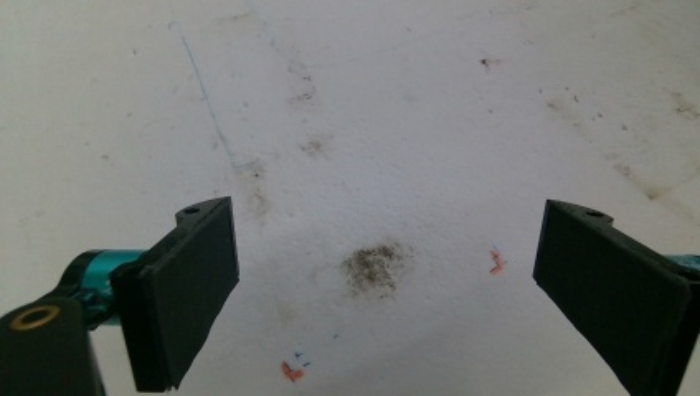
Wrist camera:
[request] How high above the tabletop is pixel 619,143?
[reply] Its height is 0.000m.
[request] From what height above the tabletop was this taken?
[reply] The camera is at 0.150m.
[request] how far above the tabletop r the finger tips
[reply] I'd estimate 0.050m.
